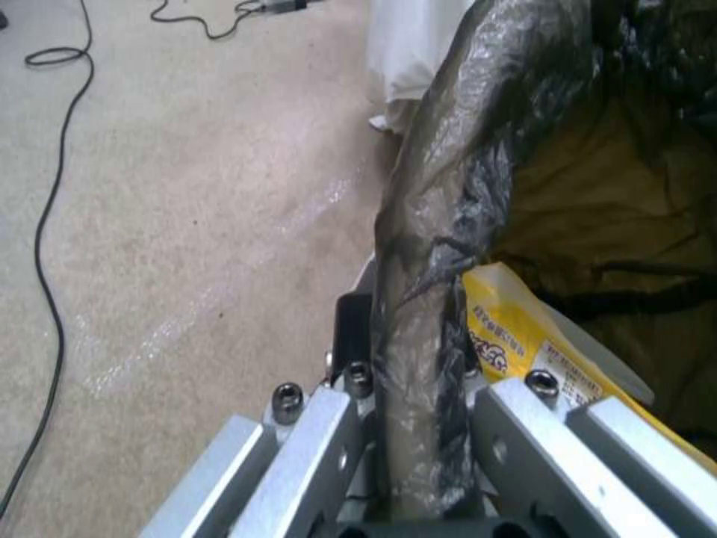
foreground pick, point (243, 360) vs point (272, 132): point (243, 360)
point (243, 360) distance from point (272, 132) (m): 0.467
depth to point (318, 213) (m): 0.711
point (379, 169) range from camera (m): 0.800
distance camera to point (178, 394) (m): 0.490
closest to lens, point (240, 58) or point (255, 157): point (255, 157)
